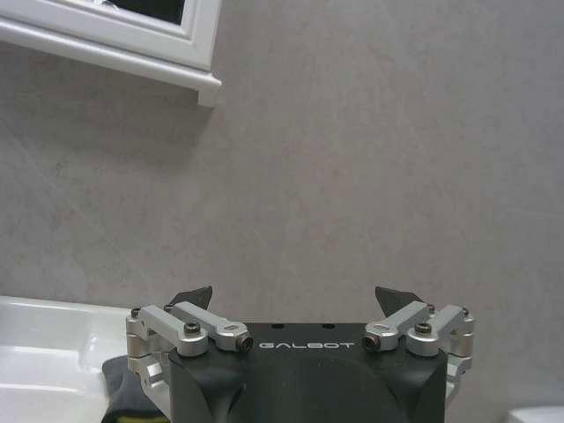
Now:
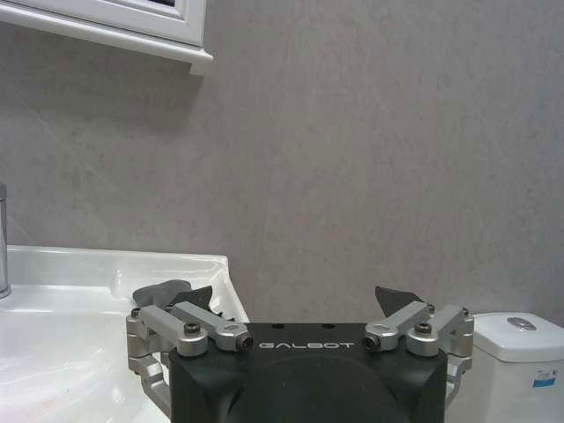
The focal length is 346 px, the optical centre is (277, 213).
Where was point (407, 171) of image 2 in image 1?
[448, 225]
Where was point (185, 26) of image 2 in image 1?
[192, 48]
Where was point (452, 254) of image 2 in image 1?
[503, 327]
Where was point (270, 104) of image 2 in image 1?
[289, 142]
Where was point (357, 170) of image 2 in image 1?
[388, 222]
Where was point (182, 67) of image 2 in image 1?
[190, 96]
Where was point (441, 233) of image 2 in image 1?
[490, 302]
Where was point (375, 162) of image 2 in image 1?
[411, 213]
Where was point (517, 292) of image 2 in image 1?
out of view
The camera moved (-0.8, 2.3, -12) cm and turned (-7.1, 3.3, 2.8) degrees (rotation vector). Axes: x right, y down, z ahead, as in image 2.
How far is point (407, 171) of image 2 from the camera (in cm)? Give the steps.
Match in image 1: (448, 225)
Lens distortion: small
Without the rotation = (448, 225) rotated by (7.1, -3.3, -2.8) degrees = (424, 175)
Disparity in x = 424 - 407 = 17 px
Pixels from centre = 424 - 277 = 147 px
Depth = (focal length · move right - pixels from centre · move ahead) / disparity = (346 · (-0.8) - 147 · (-12)) / 17 = (-276.8 - (-1764)) / 17 = 1487.2 / 17 = 87.5 cm
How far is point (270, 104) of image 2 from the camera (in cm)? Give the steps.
Match in image 1: (289, 142)
Lens distortion: small
Without the rotation = (289, 142) rotated by (7.1, -3.3, -2.8) degrees = (264, 96)
Disparity in y = 96 - 104 = -8 px, too small to triangulate
Depth by eye ≈ 73.2 cm
